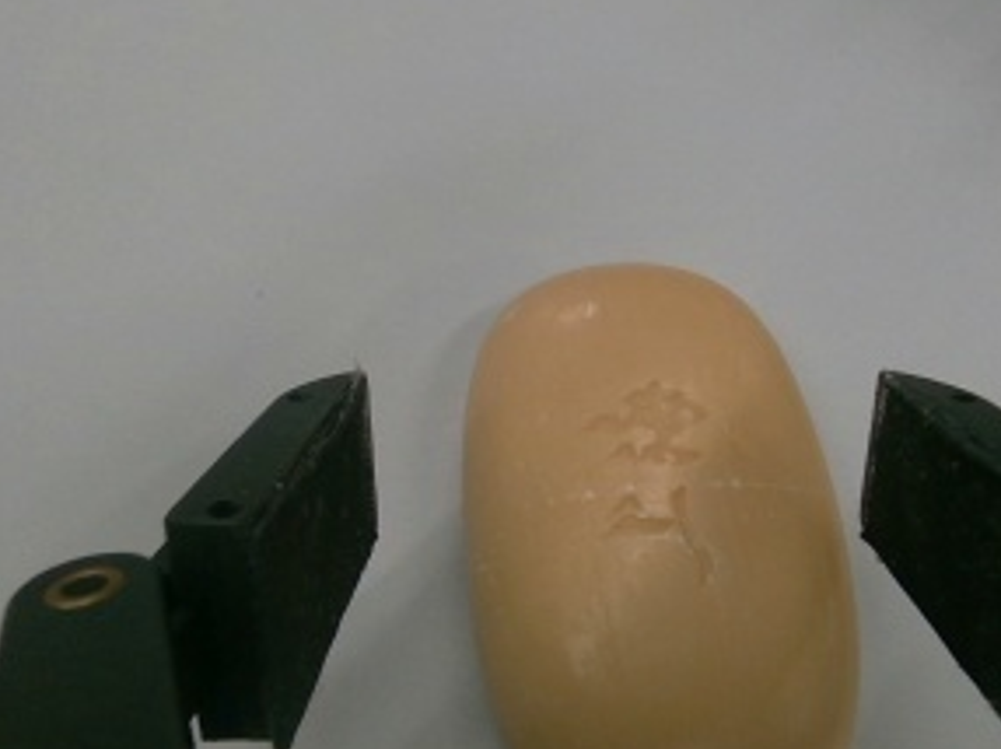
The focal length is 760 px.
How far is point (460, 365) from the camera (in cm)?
14.9
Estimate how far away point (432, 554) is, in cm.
13.1
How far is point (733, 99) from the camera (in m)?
0.185
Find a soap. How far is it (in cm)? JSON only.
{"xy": [666, 614], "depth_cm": 10.3}
